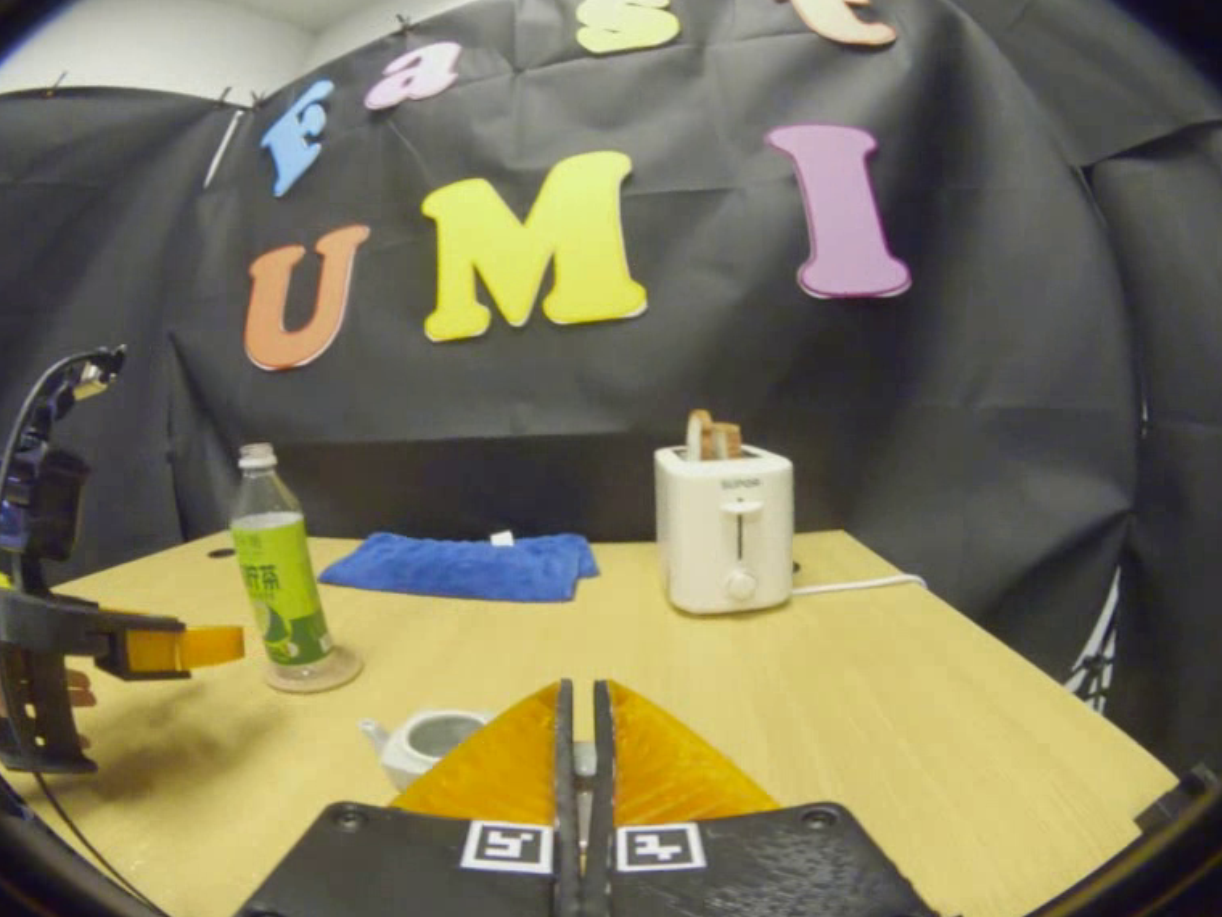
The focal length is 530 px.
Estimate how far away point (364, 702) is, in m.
0.34
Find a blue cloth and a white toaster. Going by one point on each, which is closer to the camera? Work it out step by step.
Blue cloth: at (468, 570), depth: about 65.2 cm
White toaster: at (725, 497), depth: about 48.1 cm
Depths: 48.1 < 65.2
Closer to the camera: white toaster
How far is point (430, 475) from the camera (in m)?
0.85
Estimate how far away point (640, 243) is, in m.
0.69
